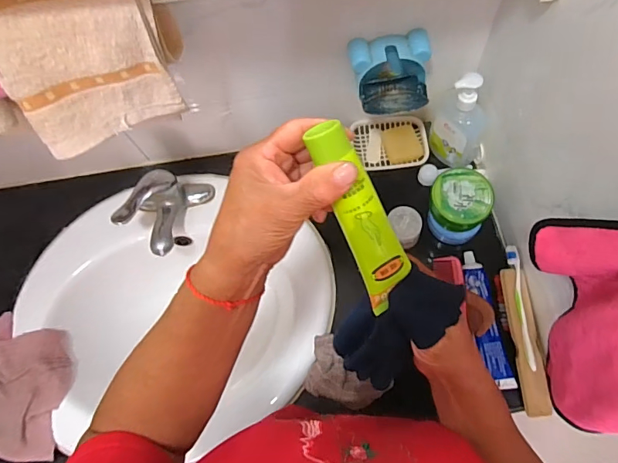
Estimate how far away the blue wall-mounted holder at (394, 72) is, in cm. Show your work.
Edge pixels: (389, 35), (389, 115)
Actual size across the line of sight ≈ 11.9 cm
Apparent size = 115 - 35 = 80 px
Focal length ≈ 430 px
Distance from the camera = focal length * actual size / apparent size = 430 * 11.9 / 80 = 64.0 cm
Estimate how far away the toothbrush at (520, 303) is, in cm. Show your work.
Edge pixels: (511, 245), (531, 370)
Actual size across the line of sight ≈ 18.9 cm
Apparent size = sqrt((531 - 511)^2 + (370 - 245)^2) = 127 px
Distance from the camera = focal length * actual size / apparent size = 430 * 18.9 / 127 = 64.0 cm
